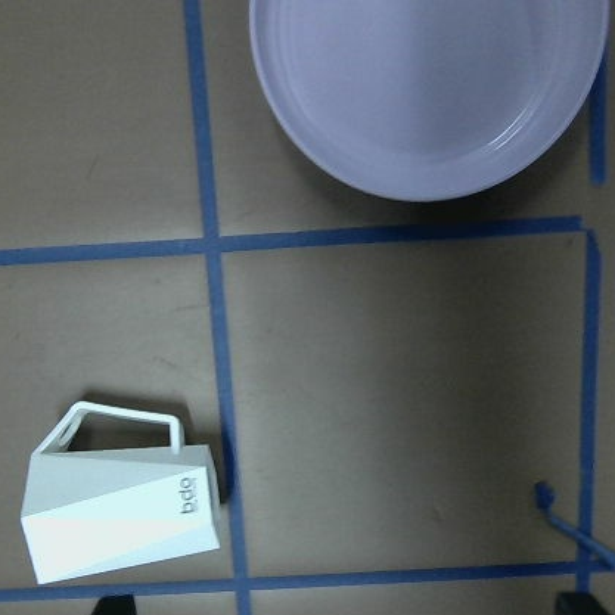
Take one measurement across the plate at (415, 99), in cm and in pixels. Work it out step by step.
Real span ≈ 18.3 cm
Edge pixels: (269, 100), (583, 100)
Span in the image = 583 - 269 = 314 px
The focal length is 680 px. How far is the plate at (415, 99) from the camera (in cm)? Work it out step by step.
Distance = focal length · real span / span in the image = 680 · 18.3 / 314 = 39.6 cm
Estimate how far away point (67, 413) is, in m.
0.45
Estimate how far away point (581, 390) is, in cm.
45.0
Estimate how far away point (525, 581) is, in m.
0.48
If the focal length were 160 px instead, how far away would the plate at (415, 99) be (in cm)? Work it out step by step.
Distance = focal length · real span / span in the image = 160 · 18.3 / 314 = 9.3 cm
